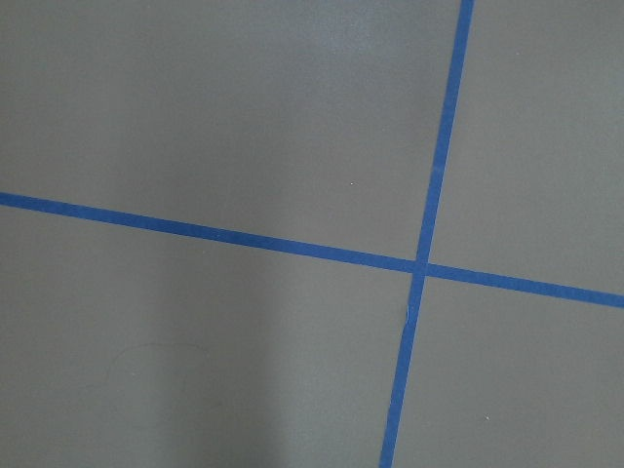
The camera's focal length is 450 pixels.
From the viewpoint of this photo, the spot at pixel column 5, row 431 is 358 millimetres away.
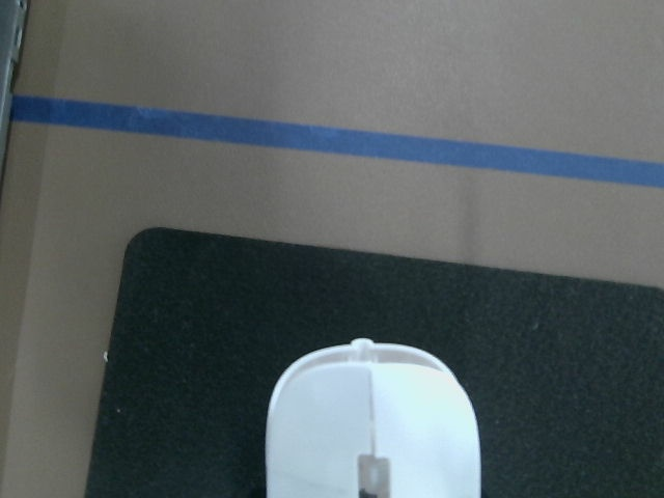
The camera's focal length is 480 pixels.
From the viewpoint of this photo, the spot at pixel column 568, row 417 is 176 millimetres away.
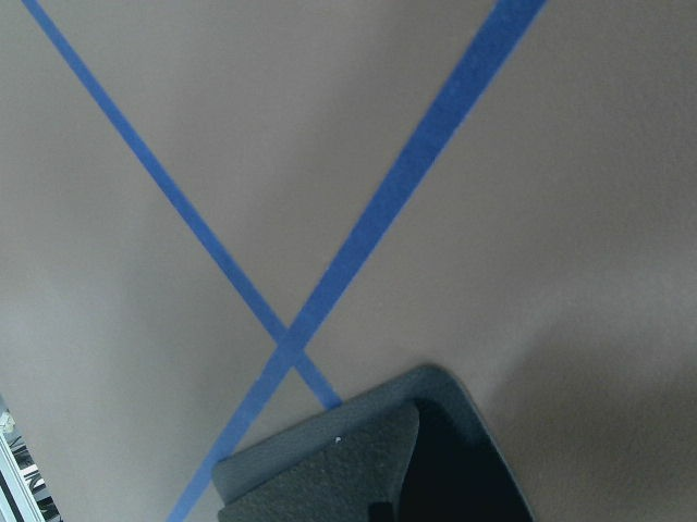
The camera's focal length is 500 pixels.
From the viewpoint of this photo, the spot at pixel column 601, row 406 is 128 millimetres away.
